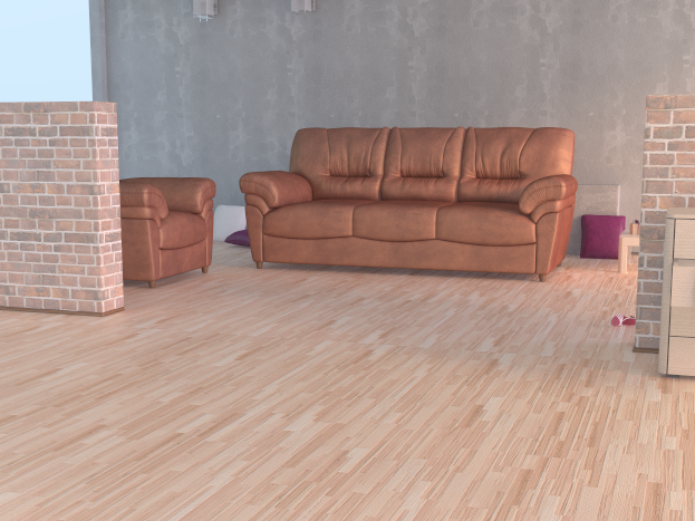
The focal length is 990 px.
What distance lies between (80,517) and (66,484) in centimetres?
24

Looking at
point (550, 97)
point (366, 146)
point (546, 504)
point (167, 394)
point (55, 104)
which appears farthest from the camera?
point (550, 97)

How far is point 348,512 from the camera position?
2.34m

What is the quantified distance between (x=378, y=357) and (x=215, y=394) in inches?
32.6

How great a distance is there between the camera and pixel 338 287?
5.93m

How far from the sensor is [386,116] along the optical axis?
8128mm

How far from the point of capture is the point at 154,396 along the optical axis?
341 cm

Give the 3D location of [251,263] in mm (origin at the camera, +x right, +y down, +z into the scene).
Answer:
(-681, 25, 7041)

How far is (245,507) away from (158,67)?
6.91 m

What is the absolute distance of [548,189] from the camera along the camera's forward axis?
6.04 metres

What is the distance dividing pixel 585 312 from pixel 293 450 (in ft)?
8.66

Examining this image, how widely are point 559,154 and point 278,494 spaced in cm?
475

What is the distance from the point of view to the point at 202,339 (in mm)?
4377

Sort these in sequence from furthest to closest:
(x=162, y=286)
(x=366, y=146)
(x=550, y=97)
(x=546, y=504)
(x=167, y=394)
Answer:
(x=550, y=97), (x=366, y=146), (x=162, y=286), (x=167, y=394), (x=546, y=504)

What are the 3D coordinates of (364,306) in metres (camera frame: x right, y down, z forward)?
(0.09, 0.24, 5.26)

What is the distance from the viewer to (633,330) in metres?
4.58

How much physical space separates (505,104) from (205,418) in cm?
526

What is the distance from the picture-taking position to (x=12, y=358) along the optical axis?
4.00 metres

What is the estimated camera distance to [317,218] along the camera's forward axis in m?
6.54

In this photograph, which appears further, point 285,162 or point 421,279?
point 285,162

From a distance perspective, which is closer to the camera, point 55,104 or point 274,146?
point 55,104

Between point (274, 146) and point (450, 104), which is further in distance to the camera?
point (274, 146)

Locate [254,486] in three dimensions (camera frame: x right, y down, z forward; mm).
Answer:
(-237, 580, 2515)
